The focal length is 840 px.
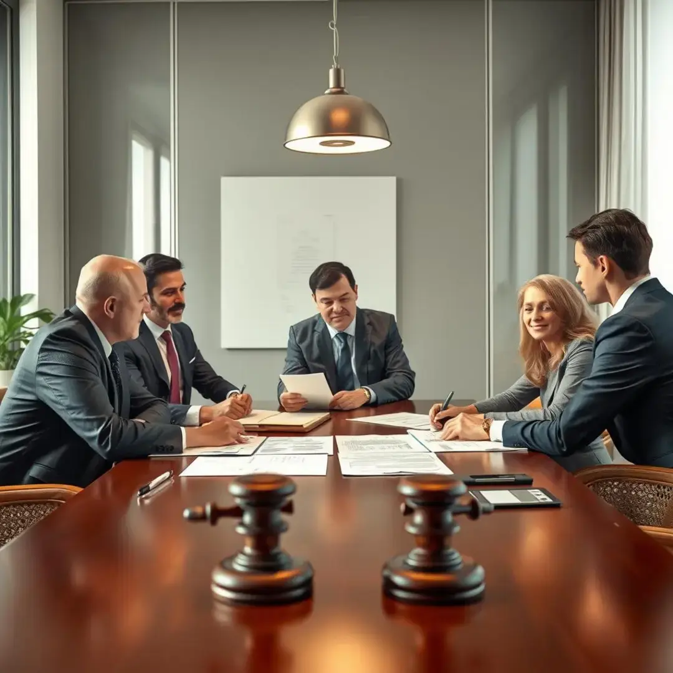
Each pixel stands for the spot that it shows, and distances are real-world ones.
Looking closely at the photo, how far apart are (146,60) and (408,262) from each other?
89.6 inches

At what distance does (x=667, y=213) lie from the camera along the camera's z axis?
4680 millimetres

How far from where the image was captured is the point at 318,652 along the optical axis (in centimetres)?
97

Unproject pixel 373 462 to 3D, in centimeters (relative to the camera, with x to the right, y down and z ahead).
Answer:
(10, 33, 222)

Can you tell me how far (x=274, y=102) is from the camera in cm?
571

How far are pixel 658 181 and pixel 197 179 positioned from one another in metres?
2.96

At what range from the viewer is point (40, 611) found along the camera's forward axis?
1.10 meters

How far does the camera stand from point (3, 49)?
17.3 ft

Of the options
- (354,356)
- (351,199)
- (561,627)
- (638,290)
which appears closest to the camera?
(561,627)

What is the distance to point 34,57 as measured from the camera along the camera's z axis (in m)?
5.29

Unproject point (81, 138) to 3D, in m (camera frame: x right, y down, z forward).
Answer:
(-1.77, -1.37, 5.79)

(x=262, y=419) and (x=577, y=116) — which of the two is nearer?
(x=262, y=419)

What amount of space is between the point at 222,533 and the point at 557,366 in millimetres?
1846

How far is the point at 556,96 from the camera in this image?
572cm

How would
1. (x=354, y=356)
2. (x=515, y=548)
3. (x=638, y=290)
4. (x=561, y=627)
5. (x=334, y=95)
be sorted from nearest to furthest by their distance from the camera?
1. (x=561, y=627)
2. (x=515, y=548)
3. (x=638, y=290)
4. (x=334, y=95)
5. (x=354, y=356)

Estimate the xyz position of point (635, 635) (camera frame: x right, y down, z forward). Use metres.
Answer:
(0.36, 0.36, 1.01)

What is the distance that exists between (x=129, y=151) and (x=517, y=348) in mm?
3020

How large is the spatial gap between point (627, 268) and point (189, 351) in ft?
7.35

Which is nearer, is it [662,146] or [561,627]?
[561,627]

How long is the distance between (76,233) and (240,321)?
1.30m

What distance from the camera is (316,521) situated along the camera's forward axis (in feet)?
5.24

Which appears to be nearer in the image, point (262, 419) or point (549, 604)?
point (549, 604)

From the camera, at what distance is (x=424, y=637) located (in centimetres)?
101
